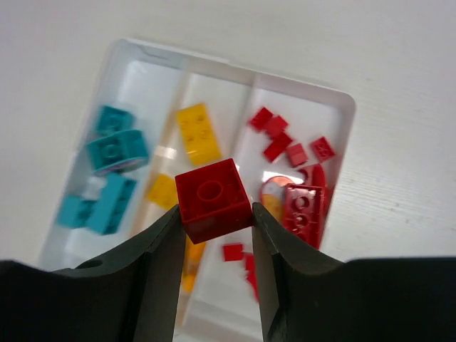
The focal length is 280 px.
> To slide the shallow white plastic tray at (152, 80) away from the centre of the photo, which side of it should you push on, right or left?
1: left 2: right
2
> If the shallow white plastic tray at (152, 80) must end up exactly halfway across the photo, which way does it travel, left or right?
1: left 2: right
2
